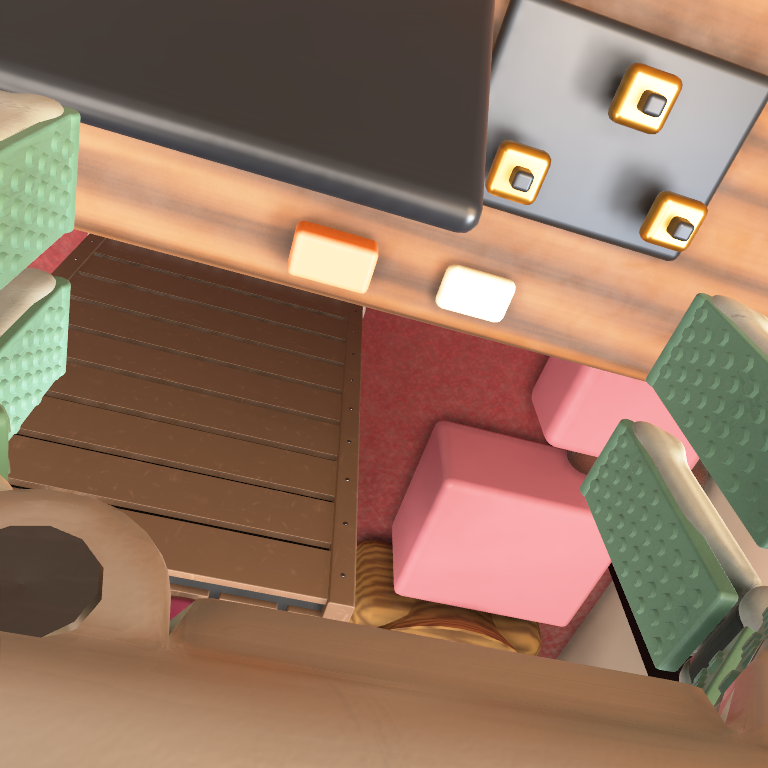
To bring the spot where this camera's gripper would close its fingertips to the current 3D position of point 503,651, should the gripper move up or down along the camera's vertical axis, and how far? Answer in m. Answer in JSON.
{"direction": "down", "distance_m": 0.028}

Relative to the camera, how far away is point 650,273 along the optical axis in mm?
512

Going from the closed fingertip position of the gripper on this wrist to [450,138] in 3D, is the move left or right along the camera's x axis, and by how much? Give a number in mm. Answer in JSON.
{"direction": "right", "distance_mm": 21}

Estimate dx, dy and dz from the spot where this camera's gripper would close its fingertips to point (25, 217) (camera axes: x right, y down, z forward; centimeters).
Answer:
(-4.9, -1.4, -3.2)

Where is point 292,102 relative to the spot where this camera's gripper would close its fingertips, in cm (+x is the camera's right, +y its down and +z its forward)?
(-2.2, -6.5, 5.2)

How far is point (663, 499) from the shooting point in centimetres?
12.2

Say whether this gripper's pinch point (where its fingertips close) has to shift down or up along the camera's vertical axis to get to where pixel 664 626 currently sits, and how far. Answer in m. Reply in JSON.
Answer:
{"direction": "down", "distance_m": 0.050}

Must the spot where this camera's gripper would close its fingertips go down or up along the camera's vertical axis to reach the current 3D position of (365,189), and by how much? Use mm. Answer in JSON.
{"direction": "up", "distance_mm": 41}

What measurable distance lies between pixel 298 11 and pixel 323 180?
0.205 ft

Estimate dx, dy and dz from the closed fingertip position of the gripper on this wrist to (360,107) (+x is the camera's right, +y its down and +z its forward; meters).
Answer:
(-0.004, -0.066, 0.058)

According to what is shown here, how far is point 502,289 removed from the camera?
0.502m

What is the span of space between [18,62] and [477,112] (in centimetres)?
12.1

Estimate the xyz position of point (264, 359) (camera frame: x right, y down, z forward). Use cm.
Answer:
(-18.2, -3.7, 103.6)

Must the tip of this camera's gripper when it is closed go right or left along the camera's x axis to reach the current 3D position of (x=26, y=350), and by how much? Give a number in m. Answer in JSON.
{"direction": "left", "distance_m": 0.056}

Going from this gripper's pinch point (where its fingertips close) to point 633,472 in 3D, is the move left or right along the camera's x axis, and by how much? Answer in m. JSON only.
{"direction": "right", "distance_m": 0.050}

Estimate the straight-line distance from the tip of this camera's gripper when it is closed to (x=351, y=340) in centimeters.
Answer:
103.5

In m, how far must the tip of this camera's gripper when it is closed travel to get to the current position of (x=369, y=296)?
0.396

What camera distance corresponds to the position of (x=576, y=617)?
204.9cm

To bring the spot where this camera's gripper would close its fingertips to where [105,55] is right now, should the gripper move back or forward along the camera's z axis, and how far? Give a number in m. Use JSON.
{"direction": "forward", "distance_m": 0.042}

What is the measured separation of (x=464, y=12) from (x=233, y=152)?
10.4 centimetres
